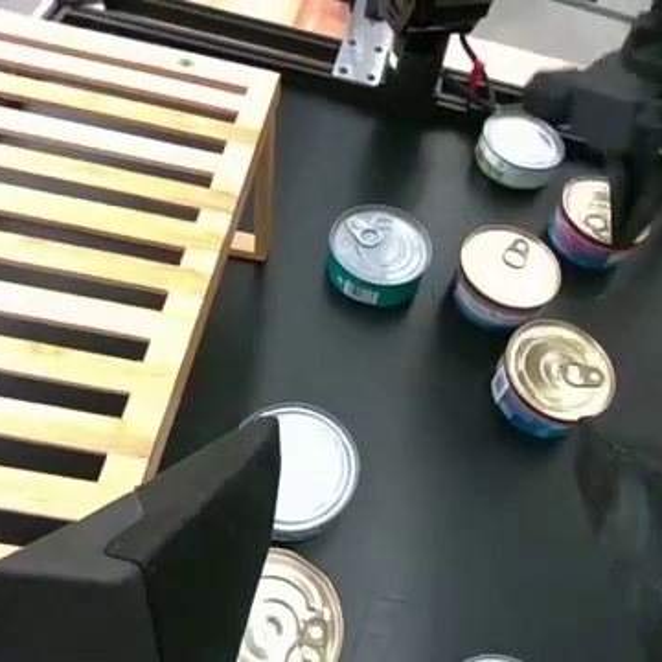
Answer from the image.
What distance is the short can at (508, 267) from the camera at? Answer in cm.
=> I'd say 49.2 centimeters.
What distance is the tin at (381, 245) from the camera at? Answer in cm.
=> I'd say 48.9 centimeters.
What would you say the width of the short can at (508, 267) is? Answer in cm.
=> The short can at (508, 267): about 8.7 centimeters.
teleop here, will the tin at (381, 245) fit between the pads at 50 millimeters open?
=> no
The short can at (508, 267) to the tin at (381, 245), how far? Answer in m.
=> It's about 0.106 meters.
